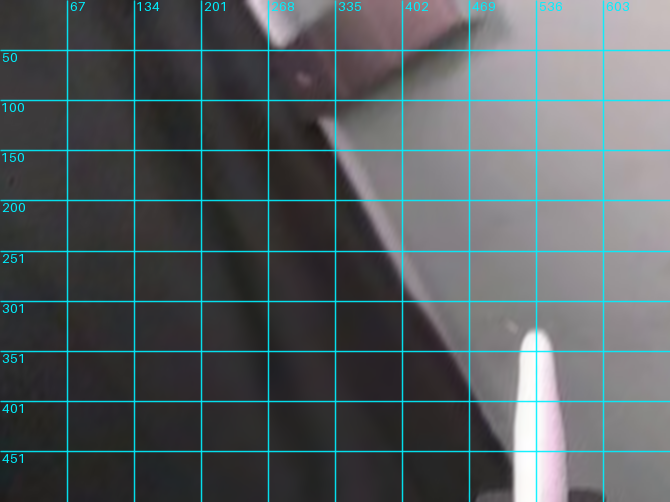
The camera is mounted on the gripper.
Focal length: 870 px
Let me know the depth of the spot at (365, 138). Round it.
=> 95 cm
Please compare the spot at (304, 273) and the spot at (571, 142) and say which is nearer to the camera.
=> the spot at (571, 142)
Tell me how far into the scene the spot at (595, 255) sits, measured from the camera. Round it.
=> 79 cm
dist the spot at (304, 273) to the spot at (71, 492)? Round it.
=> 30 cm
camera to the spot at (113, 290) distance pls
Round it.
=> 91 cm
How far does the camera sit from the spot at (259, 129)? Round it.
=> 95 cm
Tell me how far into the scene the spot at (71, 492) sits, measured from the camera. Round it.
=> 89 cm
